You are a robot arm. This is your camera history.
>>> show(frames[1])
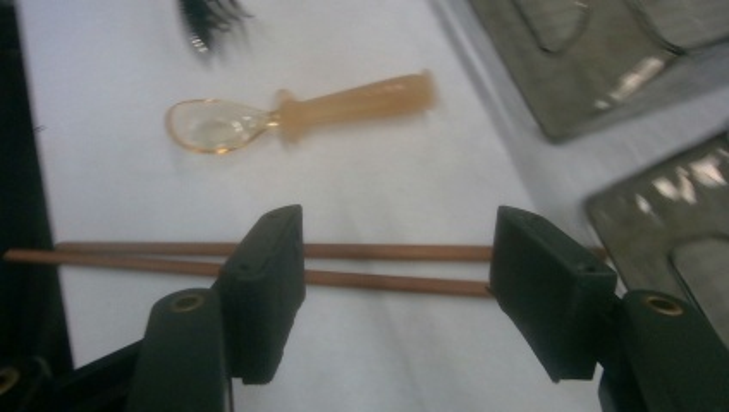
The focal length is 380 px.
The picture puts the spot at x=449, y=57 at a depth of 21.6 cm.
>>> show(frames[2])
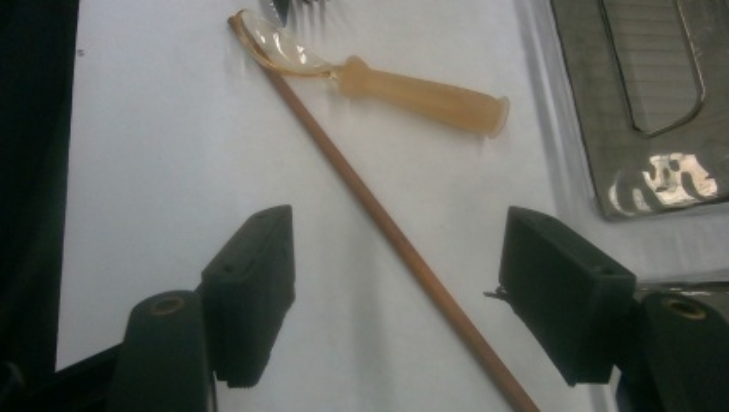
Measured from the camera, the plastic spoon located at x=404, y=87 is 18.1 cm away.
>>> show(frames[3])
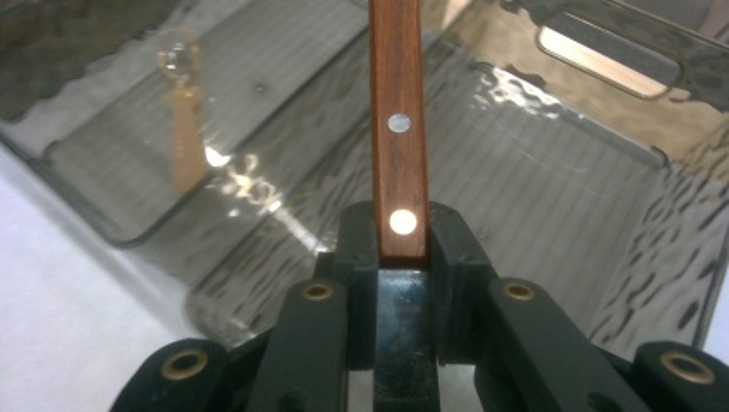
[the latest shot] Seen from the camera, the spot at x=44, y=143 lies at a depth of 24.1 cm.
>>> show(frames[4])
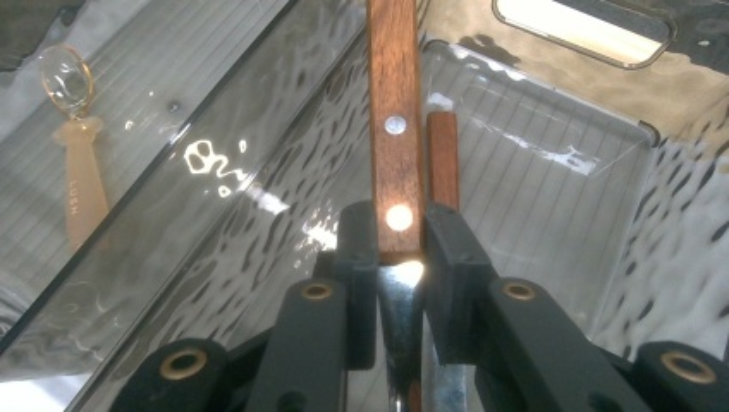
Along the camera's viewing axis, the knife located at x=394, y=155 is 8.6 cm out.
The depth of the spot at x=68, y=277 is 11.4 cm.
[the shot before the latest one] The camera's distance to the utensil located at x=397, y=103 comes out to 8.5 cm.
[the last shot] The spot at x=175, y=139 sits 13.0 cm from the camera.
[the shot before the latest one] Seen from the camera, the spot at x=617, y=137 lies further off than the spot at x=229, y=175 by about 9.7 cm.
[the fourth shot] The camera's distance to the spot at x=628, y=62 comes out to 19.5 cm.
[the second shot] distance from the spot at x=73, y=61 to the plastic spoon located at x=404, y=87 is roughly 14.5 cm
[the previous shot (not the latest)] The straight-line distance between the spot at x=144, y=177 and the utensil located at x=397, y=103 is 20.9 cm.
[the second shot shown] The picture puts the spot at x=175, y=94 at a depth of 16.2 cm.
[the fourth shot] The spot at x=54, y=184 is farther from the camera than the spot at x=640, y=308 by 5.4 cm.
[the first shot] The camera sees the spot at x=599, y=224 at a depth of 18.5 cm.
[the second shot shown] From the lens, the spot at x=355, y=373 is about 15.5 cm away.
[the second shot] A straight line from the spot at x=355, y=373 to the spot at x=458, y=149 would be 11.4 cm long.
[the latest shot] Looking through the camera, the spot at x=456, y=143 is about 19.9 cm away.
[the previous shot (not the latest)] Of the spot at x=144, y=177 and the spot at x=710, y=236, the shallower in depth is the spot at x=710, y=236.
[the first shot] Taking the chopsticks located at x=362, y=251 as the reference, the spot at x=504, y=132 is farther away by 2.9 cm.
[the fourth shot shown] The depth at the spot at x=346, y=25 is 20.4 cm.
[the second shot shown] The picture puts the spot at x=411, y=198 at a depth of 17.6 cm.
